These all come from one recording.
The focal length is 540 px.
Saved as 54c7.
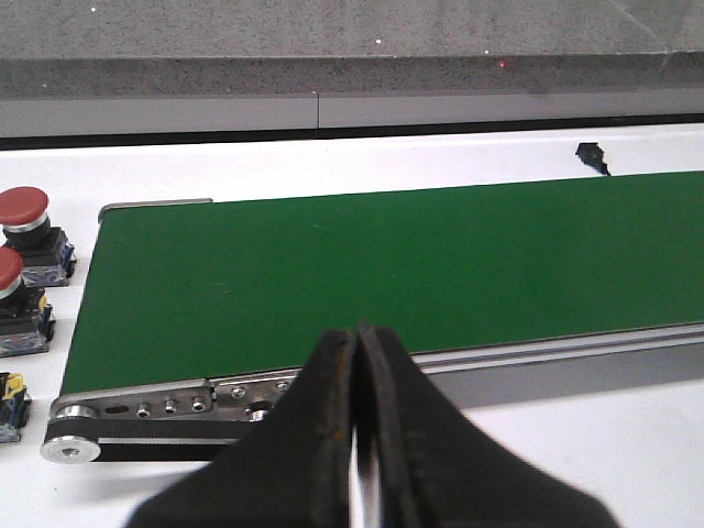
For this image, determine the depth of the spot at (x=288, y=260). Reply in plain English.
About 36.5 cm from the camera.

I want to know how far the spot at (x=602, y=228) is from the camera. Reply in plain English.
Looks like 40.6 cm.

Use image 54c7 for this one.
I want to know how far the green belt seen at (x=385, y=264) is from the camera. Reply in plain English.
About 36.7 cm from the camera.

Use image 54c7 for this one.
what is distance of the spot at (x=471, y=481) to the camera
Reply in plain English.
Maybe 6.0 cm.

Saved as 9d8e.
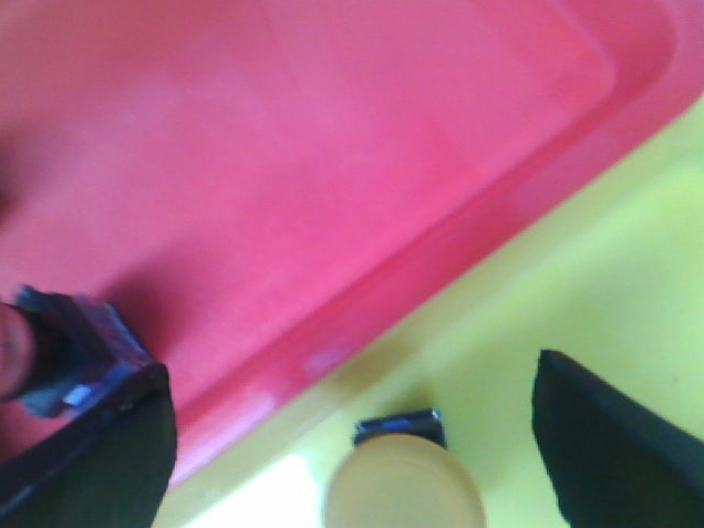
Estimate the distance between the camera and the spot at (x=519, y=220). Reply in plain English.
17.8 cm from the camera.

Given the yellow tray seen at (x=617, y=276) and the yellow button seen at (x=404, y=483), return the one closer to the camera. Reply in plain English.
Going with the yellow button.

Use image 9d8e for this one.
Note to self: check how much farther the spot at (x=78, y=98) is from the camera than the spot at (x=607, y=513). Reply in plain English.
14.9 cm.

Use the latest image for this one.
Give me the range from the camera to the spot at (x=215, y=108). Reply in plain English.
The depth is 22.9 cm.

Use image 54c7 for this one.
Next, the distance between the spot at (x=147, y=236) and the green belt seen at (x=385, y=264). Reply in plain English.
Close to 16.5 cm.

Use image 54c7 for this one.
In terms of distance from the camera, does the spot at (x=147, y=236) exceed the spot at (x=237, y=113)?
No.

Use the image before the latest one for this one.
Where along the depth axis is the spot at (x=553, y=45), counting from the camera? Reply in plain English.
Approximately 57.4 cm.

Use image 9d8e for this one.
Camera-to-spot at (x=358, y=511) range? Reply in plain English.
Maybe 13.0 cm.

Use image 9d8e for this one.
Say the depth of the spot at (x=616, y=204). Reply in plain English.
About 20.2 cm from the camera.

